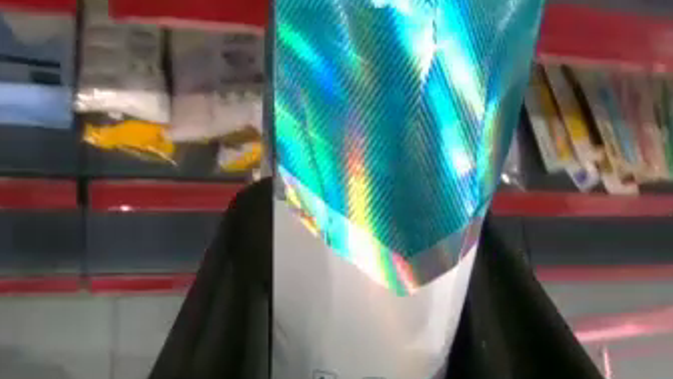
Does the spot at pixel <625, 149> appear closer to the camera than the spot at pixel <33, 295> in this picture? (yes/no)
yes

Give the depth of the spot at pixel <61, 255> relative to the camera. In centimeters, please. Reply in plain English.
Relative to the camera, the spot at pixel <61, 255> sits at a depth of 104.2 centimeters.

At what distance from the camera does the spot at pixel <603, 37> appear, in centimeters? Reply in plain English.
Measured from the camera, the spot at pixel <603, 37> is 45.8 centimeters away.

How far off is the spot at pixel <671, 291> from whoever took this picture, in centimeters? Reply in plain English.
The depth at the spot at pixel <671, 291> is 151.5 centimeters.

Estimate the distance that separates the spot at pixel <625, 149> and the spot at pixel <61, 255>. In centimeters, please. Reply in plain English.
Going straight from the spot at pixel <625, 149> to the spot at pixel <61, 255> covers 87.6 centimeters.

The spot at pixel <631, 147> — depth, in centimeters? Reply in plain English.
The camera sees the spot at pixel <631, 147> at a depth of 94.9 centimeters.

